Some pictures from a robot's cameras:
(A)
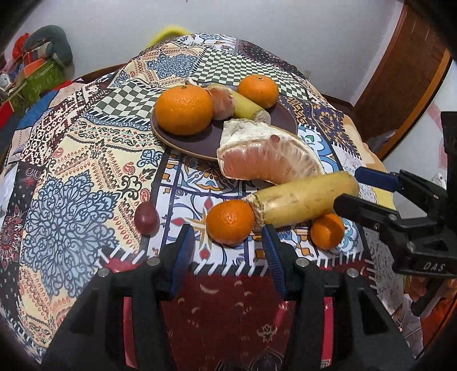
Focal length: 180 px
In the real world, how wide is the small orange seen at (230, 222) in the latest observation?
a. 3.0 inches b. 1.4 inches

b

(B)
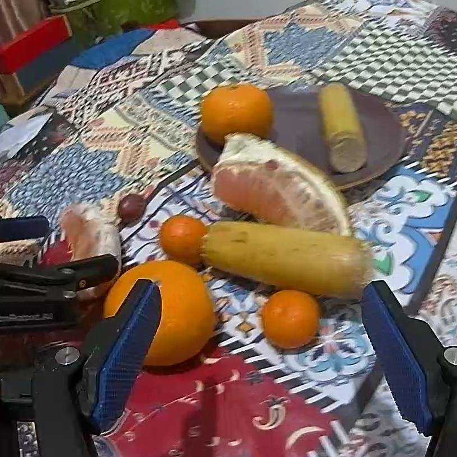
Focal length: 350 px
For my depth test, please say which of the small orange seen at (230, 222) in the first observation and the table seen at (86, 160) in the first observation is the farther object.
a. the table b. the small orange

a

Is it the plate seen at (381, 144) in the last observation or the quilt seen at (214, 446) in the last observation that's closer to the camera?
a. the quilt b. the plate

a

